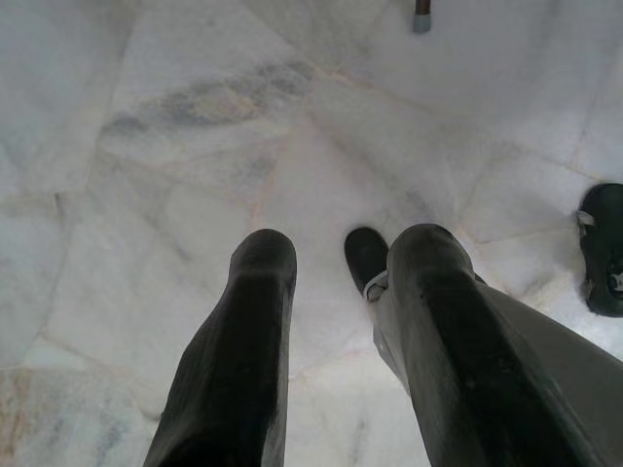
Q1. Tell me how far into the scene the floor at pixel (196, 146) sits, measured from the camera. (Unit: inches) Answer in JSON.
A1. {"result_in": 25}

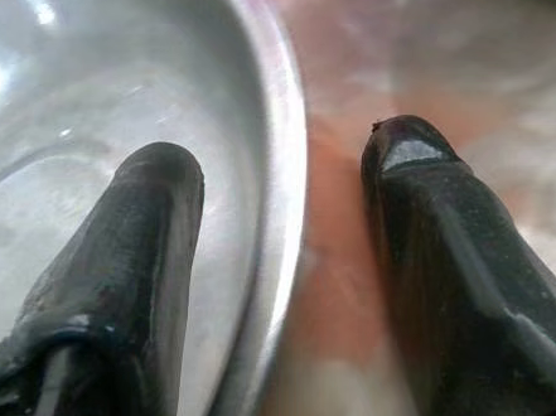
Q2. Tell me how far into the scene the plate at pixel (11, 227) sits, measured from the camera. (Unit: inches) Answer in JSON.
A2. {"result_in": 6}

